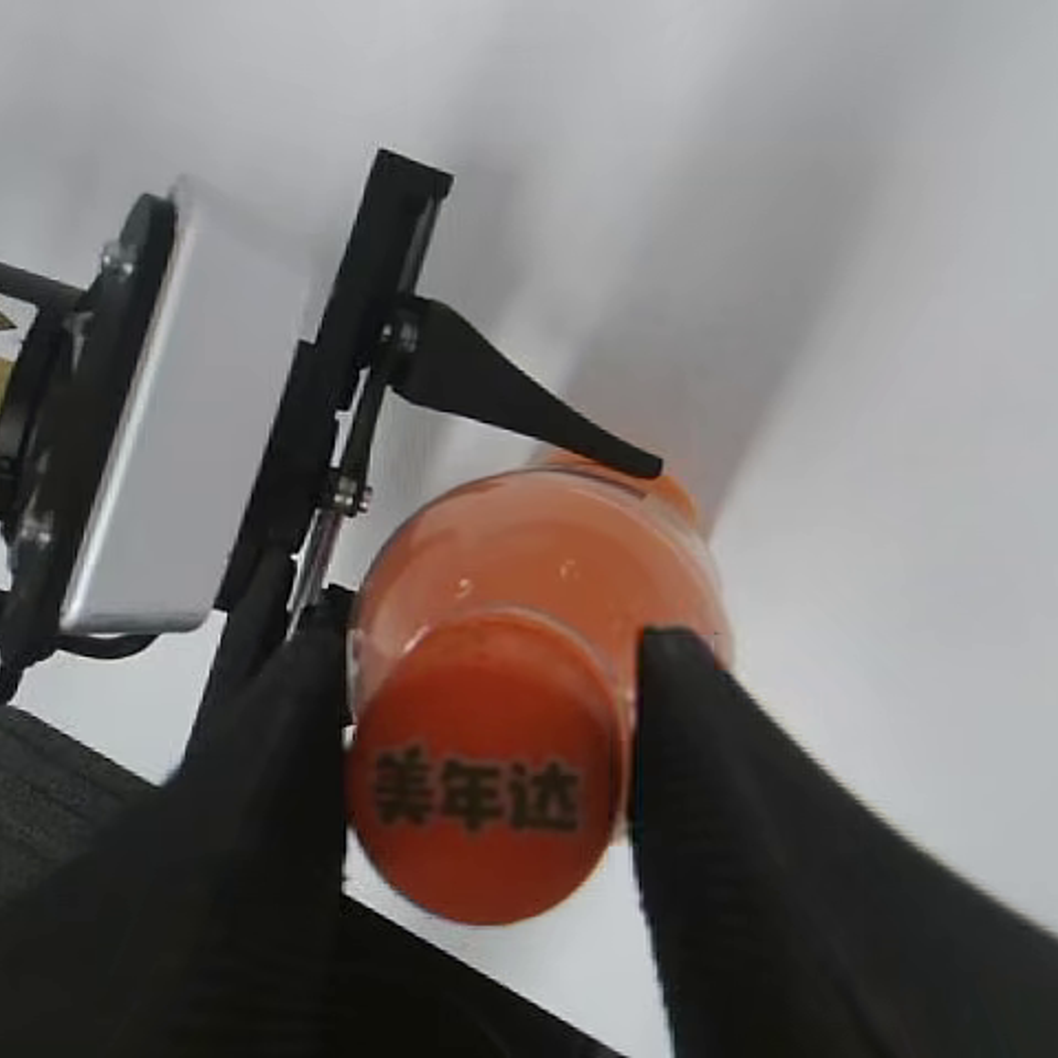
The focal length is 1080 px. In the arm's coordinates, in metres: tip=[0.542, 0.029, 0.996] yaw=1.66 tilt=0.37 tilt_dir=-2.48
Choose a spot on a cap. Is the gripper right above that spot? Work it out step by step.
Cap: pixel (492, 796)
Spot straight below the gripper: (497, 715)
Gap right in the picture ≈ 0.002 m
Gap up in the picture ≈ -0.004 m
Picture right, in the arm's axes = (cos(yaw), sin(yaw)) = (cos(1.66), sin(1.66)) = (-0.089, 0.996)
Picture up, in the arm's axes = (-sin(yaw), cos(yaw)) = (-0.996, -0.089)
Move = gap right * picture right + gap up * picture up = 0.002 * (-0.089, 0.996) + (-0.004) * (-0.996, -0.089) = (0.004, 0.002) m
Target = tip + move = (0.542, 0.029) + (0.004, 0.002) = (0.546, 0.031) m
Distance to move = sqrt(0.004^2 + 0.002^2) = 0.004 m
Lined up (within 0.02 m)? 0.004 < 0.02, so yes
